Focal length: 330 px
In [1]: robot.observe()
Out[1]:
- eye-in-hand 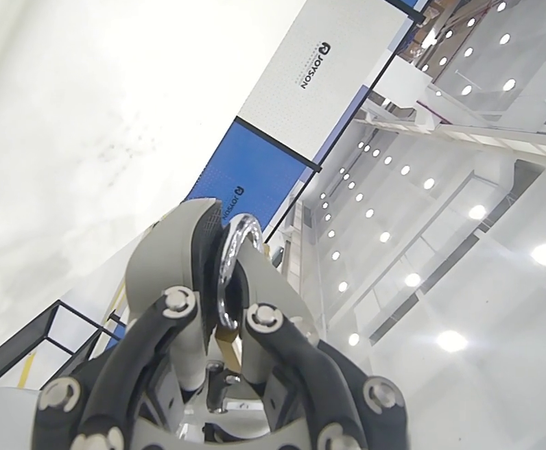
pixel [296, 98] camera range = 3.11 meters
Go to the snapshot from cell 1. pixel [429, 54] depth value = 11.55 meters
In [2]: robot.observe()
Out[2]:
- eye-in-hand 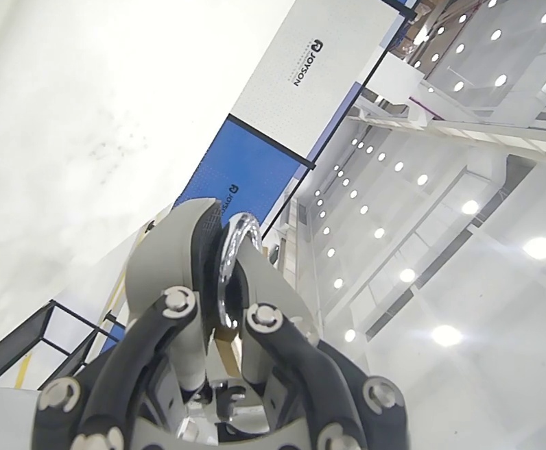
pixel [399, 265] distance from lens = 9.84 meters
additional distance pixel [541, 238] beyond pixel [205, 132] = 7.05 meters
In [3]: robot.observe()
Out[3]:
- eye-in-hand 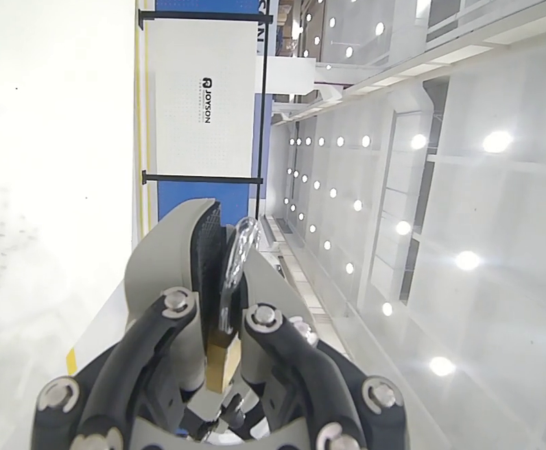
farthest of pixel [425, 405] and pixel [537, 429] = Pixel [425, 405]
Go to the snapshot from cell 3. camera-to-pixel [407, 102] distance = 9.62 meters
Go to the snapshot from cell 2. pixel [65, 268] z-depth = 0.31 meters
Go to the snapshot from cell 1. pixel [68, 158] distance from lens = 0.19 meters
